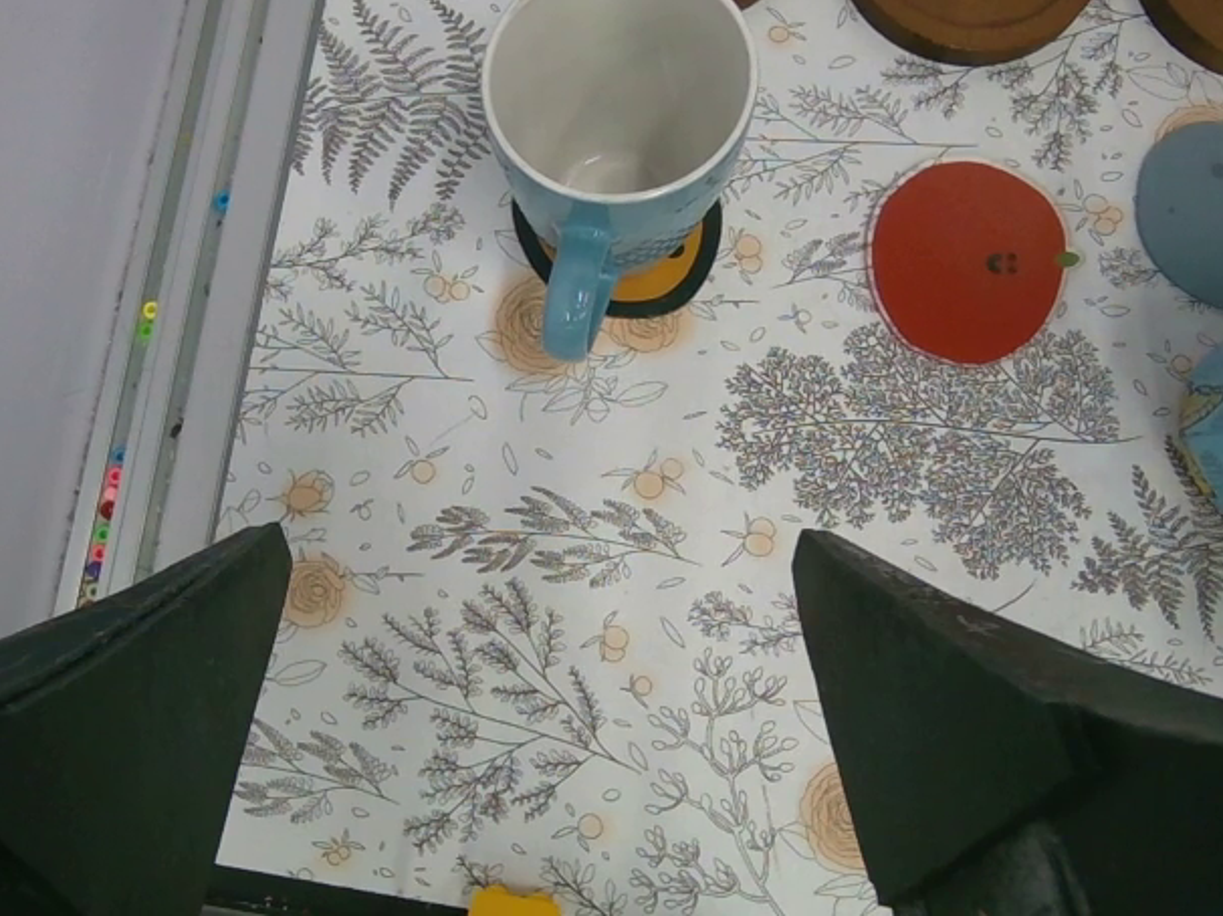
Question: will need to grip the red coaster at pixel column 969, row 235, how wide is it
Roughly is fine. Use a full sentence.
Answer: A grasp on the red coaster at pixel column 969, row 235 requires a jaw opening of about 3 inches.

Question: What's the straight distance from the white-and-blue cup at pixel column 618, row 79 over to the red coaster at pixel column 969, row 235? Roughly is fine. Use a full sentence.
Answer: The Euclidean distance from the white-and-blue cup at pixel column 618, row 79 to the red coaster at pixel column 969, row 235 measures 6 inches.

